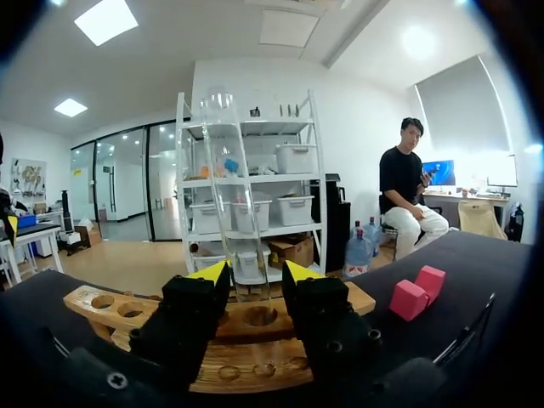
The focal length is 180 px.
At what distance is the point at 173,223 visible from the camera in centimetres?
303.4

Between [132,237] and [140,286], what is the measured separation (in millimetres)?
2236

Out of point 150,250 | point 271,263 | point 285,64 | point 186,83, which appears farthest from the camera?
point 150,250

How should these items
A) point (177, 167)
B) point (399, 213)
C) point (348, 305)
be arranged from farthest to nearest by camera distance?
point (177, 167) > point (399, 213) > point (348, 305)

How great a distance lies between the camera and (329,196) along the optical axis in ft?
5.777

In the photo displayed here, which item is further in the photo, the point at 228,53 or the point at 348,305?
the point at 228,53

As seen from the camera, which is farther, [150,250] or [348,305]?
[150,250]

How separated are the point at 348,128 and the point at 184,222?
80.65 inches

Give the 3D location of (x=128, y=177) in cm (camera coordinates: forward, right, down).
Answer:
(299.9, -275.7, -43.0)

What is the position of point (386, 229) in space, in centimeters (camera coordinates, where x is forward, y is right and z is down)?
(116.7, 100.0, 25.0)

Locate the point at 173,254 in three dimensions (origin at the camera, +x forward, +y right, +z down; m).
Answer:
(2.361, -1.295, 0.846)

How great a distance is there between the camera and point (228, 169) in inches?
4.08

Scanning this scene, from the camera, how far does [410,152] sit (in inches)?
39.82

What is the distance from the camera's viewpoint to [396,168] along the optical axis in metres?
1.064

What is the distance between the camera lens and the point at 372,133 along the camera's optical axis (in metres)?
1.923

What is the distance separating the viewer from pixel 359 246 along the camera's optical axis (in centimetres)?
134.0

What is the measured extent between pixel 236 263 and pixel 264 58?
2425mm

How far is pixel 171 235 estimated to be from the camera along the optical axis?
119.79 inches

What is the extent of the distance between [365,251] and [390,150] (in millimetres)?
870

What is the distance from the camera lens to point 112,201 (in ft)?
10.242

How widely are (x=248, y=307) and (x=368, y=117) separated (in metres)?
2.578

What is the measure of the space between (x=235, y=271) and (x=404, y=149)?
1.508 metres

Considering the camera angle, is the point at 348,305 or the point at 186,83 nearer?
the point at 348,305
